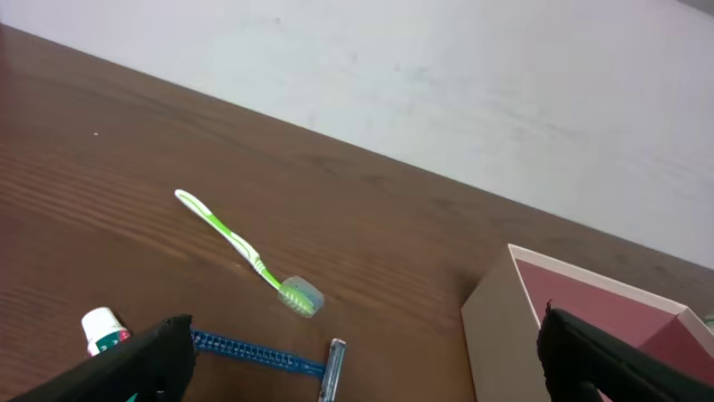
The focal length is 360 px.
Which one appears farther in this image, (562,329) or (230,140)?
(230,140)

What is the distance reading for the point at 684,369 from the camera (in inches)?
12.39

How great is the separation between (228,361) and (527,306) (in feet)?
0.698

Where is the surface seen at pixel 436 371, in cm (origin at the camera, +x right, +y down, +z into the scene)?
(6.3, 13.8, 29.5)

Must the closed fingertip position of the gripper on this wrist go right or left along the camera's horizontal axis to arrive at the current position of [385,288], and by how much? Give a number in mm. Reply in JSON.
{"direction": "right", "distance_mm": 26}

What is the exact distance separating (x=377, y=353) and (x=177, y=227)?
0.209 metres

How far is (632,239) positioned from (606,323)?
1.398 feet

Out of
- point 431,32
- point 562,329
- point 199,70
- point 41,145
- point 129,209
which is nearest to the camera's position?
point 562,329

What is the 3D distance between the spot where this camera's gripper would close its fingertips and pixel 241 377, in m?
0.183

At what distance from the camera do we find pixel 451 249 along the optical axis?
1.480 ft

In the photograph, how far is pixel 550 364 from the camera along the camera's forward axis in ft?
0.295

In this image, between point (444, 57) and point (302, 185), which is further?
point (444, 57)

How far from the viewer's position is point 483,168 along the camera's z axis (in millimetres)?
621

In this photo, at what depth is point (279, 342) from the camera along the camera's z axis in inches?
10.61

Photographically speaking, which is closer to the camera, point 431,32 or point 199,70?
point 431,32

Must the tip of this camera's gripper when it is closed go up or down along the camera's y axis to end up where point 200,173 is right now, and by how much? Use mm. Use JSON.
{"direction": "up", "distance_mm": 65}

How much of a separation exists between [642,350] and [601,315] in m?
0.055

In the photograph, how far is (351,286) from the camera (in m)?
0.341

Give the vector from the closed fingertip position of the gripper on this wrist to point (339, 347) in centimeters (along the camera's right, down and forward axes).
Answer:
(-1.5, 7.8, 18.1)

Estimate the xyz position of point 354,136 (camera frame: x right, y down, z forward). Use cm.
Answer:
(-1.0, -10.9, 60.6)

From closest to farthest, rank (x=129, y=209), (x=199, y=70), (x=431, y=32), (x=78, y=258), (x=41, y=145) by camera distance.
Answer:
(x=78, y=258), (x=129, y=209), (x=41, y=145), (x=431, y=32), (x=199, y=70)

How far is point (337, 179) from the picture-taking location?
1.636 ft

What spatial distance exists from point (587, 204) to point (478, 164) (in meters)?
0.220

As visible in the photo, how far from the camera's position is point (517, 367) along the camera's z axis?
0.249 meters

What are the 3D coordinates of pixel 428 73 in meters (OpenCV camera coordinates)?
(0.104, -0.194, 0.545)

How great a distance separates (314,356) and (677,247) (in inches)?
29.94

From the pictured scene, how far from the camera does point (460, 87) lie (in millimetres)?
553
